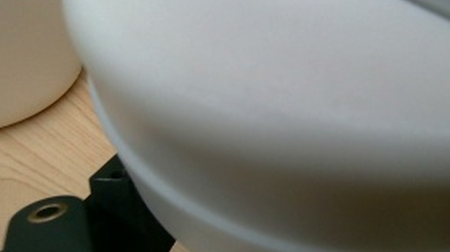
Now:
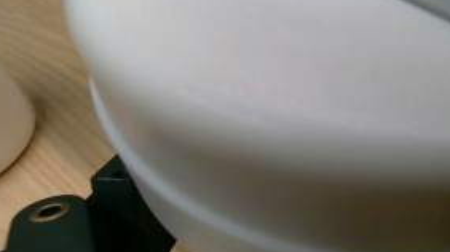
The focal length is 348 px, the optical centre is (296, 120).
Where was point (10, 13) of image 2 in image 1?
out of view
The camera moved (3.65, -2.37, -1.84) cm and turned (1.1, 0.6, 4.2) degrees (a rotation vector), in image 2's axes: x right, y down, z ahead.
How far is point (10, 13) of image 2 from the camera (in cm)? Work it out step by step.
Match in image 1: out of view, so can't triangulate
Estimated depth ≈ 30.0 cm
